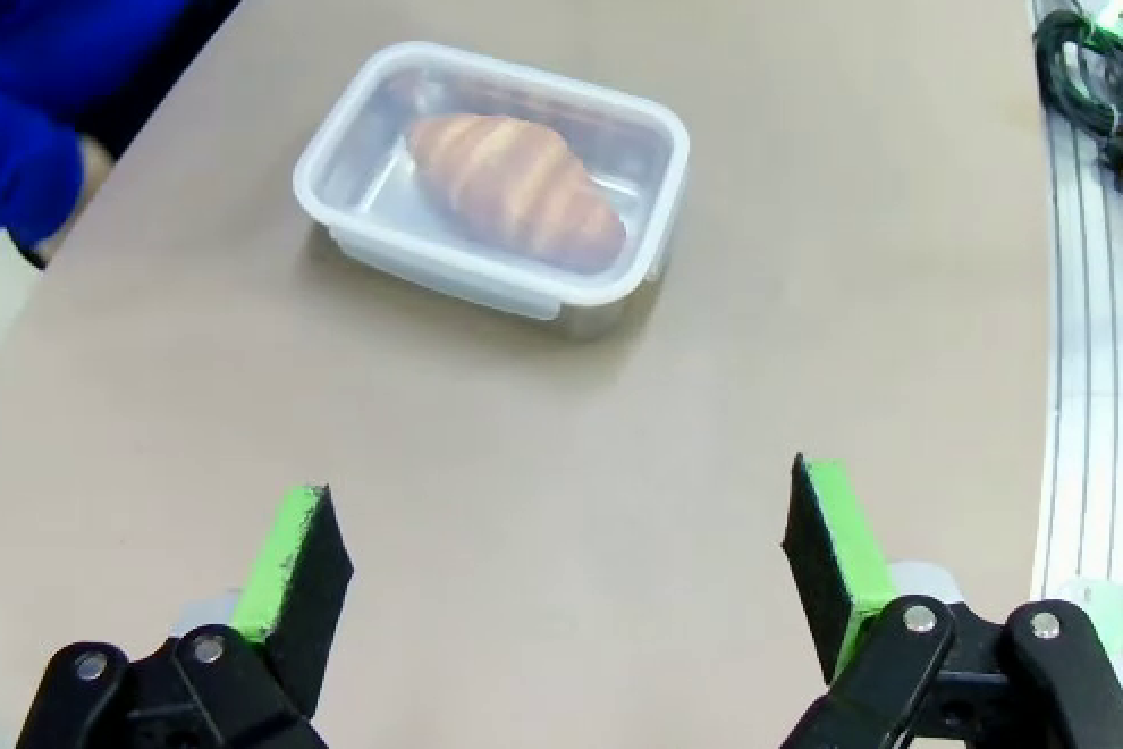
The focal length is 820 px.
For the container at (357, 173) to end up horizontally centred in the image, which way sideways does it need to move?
right
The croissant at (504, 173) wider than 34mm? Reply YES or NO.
YES
